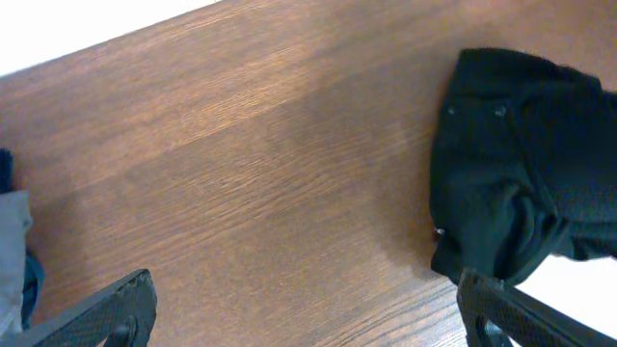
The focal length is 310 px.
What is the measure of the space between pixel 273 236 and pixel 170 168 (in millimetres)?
127

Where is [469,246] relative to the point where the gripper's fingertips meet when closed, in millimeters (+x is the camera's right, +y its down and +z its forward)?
(141, 29, 176)

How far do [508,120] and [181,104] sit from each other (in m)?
0.33

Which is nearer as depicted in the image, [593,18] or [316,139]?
[316,139]

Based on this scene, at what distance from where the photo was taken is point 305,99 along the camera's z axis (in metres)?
0.34

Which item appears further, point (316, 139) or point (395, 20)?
point (395, 20)

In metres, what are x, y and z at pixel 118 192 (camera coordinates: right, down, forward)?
(-0.192, 0.018, 0.311)

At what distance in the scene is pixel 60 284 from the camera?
29.1cm

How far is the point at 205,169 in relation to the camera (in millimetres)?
322

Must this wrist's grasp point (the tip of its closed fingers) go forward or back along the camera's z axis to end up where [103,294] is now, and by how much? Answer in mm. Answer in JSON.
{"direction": "back", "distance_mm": 20}

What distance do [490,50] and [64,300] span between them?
49.1 centimetres

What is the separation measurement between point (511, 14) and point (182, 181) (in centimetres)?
43.8

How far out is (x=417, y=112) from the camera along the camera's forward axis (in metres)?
0.35

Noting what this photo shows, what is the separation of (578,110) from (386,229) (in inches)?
7.79

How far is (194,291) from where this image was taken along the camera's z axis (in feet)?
0.98

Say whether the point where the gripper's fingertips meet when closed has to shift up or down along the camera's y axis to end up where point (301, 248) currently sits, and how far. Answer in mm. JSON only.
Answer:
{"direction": "down", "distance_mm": 40}

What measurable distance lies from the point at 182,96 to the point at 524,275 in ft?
1.23

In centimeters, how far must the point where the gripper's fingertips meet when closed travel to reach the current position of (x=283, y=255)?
22.1

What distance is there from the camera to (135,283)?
8.4 centimetres

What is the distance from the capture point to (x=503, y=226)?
0.27 metres

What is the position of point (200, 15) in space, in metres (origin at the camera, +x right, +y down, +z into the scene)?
(-0.125, -0.181, 0.355)

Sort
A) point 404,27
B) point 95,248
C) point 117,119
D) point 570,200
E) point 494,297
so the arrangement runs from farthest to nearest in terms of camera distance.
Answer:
point 404,27 → point 117,119 → point 95,248 → point 570,200 → point 494,297

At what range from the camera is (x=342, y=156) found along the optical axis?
0.34 m

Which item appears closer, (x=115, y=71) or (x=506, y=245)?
(x=506, y=245)

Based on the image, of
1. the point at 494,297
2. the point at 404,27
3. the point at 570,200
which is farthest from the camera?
the point at 404,27

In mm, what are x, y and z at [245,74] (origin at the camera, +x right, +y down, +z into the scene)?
(-71, -110, 345)

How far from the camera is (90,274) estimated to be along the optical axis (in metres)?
0.29
